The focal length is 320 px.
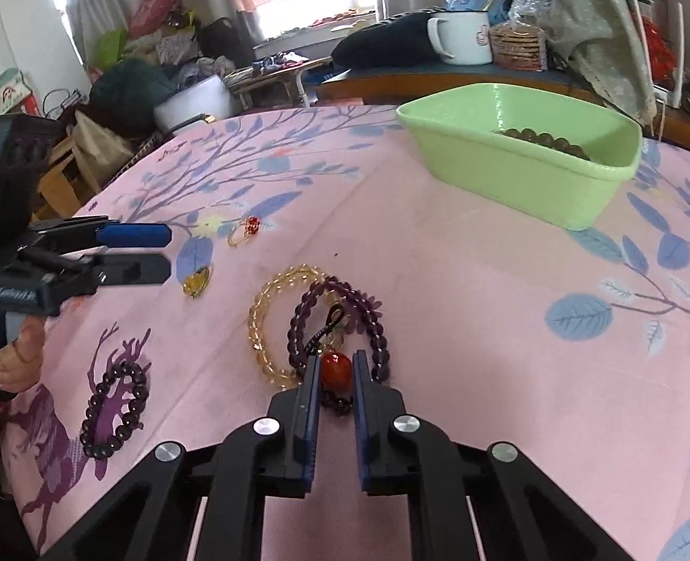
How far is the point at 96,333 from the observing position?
0.657ft

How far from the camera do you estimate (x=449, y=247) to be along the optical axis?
173 millimetres

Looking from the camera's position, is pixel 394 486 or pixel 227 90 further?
pixel 227 90

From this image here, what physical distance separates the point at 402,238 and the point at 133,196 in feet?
1.445

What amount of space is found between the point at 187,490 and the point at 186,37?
2.726m

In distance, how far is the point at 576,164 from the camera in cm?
11.8

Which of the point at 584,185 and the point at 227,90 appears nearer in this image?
the point at 584,185

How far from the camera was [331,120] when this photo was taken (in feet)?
1.270

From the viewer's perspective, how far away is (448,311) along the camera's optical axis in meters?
0.144

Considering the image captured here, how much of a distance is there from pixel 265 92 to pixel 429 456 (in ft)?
6.776

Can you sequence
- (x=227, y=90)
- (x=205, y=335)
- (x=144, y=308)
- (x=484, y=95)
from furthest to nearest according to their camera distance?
(x=227, y=90) → (x=484, y=95) → (x=144, y=308) → (x=205, y=335)

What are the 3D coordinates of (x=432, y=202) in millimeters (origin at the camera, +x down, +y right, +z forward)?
(-53, 60, 207)

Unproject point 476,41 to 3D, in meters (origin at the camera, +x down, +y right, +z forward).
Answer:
(-0.332, 0.186, 0.321)

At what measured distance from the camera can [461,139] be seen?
170 millimetres

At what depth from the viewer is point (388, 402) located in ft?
0.295

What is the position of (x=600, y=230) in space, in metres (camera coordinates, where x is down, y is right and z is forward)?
(-0.033, 0.163, 0.153)

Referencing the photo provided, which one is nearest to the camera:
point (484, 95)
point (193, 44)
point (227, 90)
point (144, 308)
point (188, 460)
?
point (188, 460)

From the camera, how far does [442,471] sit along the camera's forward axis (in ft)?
0.197

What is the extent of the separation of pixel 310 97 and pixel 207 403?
182.4 centimetres

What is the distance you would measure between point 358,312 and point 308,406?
0.074m

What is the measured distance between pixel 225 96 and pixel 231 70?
412mm

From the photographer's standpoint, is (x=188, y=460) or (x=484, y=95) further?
(x=484, y=95)

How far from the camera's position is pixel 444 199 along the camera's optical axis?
8.11 inches
